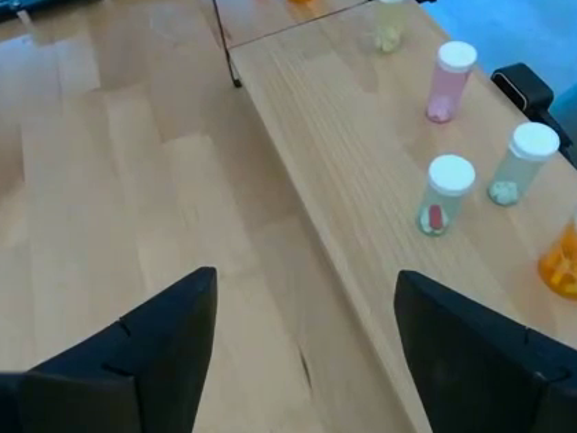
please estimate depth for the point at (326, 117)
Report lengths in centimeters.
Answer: Roughly 38 centimeters.
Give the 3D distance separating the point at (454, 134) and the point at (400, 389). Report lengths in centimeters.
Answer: Roughly 21 centimeters.
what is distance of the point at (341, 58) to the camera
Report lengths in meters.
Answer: Roughly 0.42 meters.
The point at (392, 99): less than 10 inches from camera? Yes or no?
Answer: No.
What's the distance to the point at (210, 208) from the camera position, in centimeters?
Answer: Roughly 40 centimeters.
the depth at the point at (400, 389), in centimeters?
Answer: Roughly 27 centimeters.
